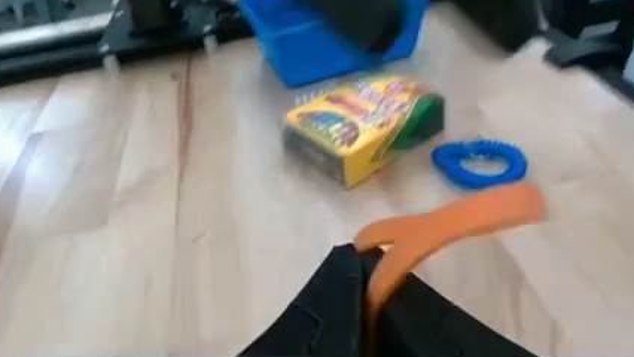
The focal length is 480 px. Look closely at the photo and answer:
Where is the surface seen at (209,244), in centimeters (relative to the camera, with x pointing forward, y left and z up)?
(29.0, 6.5, -4.0)

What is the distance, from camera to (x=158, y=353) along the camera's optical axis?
236mm

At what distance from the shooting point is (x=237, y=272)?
270mm

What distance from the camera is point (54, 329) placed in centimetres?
25.5

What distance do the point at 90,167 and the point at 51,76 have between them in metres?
0.21

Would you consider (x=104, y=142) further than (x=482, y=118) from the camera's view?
Yes

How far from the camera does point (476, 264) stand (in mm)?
254

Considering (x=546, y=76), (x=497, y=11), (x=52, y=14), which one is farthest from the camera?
(x=52, y=14)

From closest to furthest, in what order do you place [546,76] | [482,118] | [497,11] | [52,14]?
[497,11] < [482,118] < [546,76] < [52,14]

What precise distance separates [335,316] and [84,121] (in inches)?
16.78

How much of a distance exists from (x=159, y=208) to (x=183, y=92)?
16.2cm

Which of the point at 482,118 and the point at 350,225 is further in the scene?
the point at 482,118

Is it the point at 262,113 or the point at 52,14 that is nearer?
the point at 262,113

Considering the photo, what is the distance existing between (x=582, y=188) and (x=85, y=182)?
0.34 metres

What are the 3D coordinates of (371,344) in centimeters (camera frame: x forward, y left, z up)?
(8.5, -1.0, -2.9)

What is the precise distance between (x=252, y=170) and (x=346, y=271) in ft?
0.85

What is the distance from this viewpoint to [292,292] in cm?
25.5

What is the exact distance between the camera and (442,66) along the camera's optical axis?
1.410 ft

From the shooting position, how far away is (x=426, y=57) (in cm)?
44.6

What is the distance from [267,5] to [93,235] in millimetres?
281

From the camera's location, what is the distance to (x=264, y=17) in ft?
1.56

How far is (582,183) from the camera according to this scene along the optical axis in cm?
29.1

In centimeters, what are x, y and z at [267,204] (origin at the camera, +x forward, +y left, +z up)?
(31.2, 3.2, -1.7)
